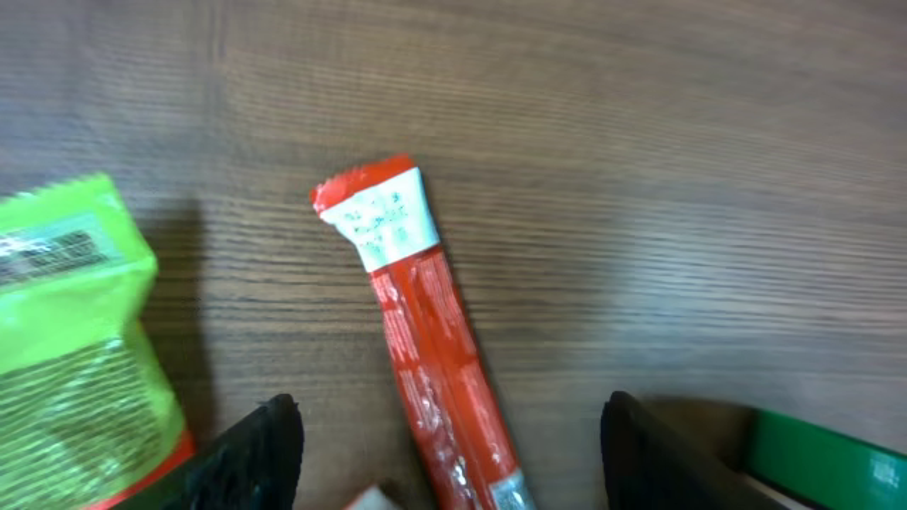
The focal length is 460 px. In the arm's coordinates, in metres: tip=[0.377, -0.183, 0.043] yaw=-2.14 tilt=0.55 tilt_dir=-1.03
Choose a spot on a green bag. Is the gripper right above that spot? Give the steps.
Green bag: pixel (92, 425)
Spot straight below the gripper: (410, 369)
Offset right in the picture ≈ -0.080 m
Offset up in the picture ≈ -0.007 m
Picture right, in the arm's axes = (cos(yaw), sin(yaw)) = (cos(-2.14), sin(-2.14)) = (-0.539, -0.842)
Picture up, in the arm's axes = (-sin(yaw), cos(yaw)) = (0.842, -0.539)
Move = offset right * picture right + offset up * picture up = -0.080 * (-0.539, -0.842) + (-0.007) * (0.842, -0.539) = (0.037, 0.071) m
Goal = tip + move = (0.377, -0.183) + (0.037, 0.071) = (0.414, -0.112) m
Length of the move = sqrt(0.037^2 + 0.071^2) = 0.080 m
Lined up (within 0.02 m)? 0.080 >= 0.02, so no
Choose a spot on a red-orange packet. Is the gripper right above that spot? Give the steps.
Red-orange packet: pixel (370, 203)
Spot straight below the gripper: (410, 369)
Offset right in the picture ≈ -0.013 m
Offset up in the picture ≈ 0.051 m
Picture right, in the arm's axes = (cos(yaw), sin(yaw)) = (cos(-2.14), sin(-2.14)) = (-0.539, -0.842)
Picture up, in the arm's axes = (-sin(yaw), cos(yaw)) = (0.842, -0.539)
Move = offset right * picture right + offset up * picture up = -0.013 * (-0.539, -0.842) + 0.051 * (0.842, -0.539) = (0.050, -0.017) m
Goal = tip + move = (0.377, -0.183) + (0.050, -0.017) = (0.427, -0.200) m
Length of the move = sqrt(0.050^2 + (-0.017)^2) = 0.053 m
Lined up (within 0.02 m)? 0.053 >= 0.02, so no
